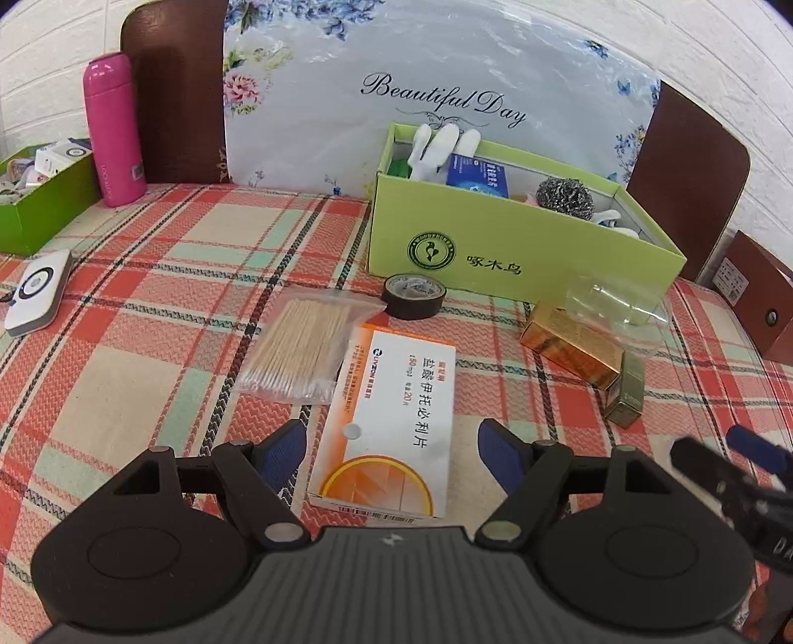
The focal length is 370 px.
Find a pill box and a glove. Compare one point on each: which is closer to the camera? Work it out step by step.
Pill box: at (391, 421), depth ≈ 18.8 cm
Glove: at (436, 144), depth ≈ 33.4 cm
Compare the depths: 18.8 < 33.4
Closer to the camera: pill box
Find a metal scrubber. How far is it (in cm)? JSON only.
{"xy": [565, 197], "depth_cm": 28.3}
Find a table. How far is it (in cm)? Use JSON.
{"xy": [124, 347], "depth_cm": 20.6}
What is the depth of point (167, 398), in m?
0.191
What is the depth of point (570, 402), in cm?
23.6
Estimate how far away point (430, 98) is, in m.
0.321
